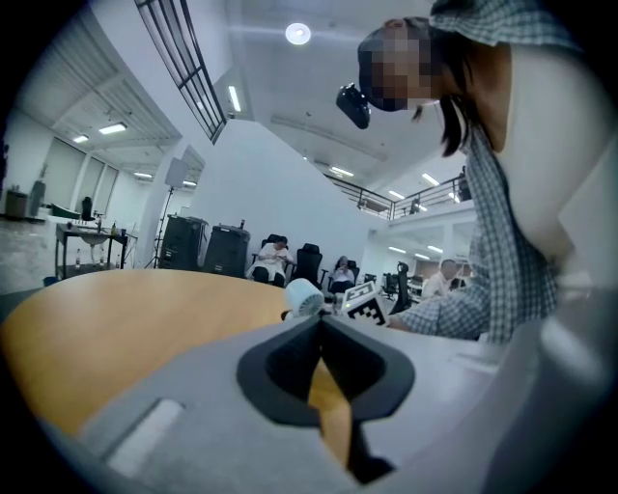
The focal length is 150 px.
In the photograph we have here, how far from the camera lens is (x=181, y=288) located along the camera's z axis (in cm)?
41.0

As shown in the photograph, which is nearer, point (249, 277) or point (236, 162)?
point (249, 277)

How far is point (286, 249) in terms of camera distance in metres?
2.394

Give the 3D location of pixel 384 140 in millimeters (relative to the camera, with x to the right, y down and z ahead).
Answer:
(2410, -3556, 3967)

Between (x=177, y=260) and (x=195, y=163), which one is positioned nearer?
(x=177, y=260)

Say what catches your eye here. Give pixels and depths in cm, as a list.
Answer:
- fan [304, 297]: 22.4 cm

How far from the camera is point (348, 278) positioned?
231.8 cm

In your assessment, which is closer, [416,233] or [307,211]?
[307,211]

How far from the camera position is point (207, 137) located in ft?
6.465

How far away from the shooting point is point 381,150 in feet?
14.609

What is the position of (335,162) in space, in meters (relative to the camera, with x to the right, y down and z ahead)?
(0.994, -3.679, 5.857)

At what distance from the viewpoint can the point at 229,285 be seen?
59.0cm

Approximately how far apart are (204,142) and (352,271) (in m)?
3.682

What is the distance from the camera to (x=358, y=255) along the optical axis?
114.25 inches

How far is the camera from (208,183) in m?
2.285

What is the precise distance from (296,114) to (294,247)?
4679mm

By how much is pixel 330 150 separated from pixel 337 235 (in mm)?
4357

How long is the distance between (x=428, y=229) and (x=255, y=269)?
4.032 m
